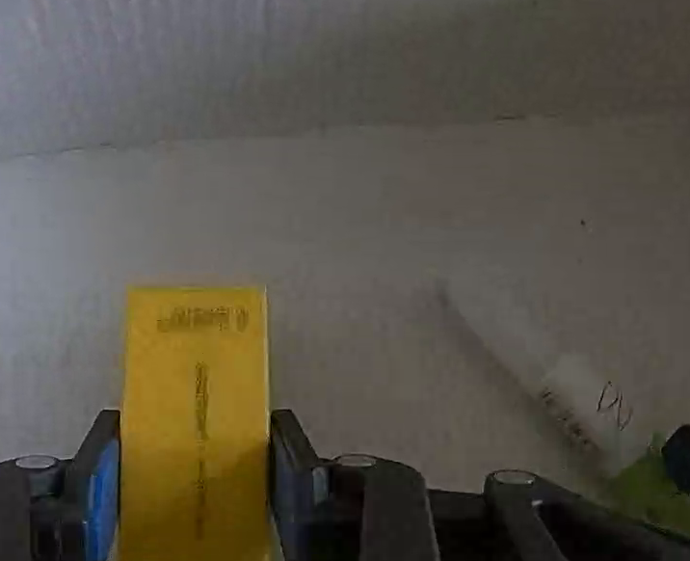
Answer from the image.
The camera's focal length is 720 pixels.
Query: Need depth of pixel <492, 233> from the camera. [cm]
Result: Close to 20 cm.
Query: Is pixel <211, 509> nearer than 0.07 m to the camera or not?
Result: No.
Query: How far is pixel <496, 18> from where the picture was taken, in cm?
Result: 16 cm, roughly.
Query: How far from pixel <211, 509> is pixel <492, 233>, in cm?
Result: I get 11 cm.
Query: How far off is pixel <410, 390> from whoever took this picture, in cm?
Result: The camera is 18 cm from pixel <410, 390>.
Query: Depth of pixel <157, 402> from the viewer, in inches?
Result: It's about 6 in away.
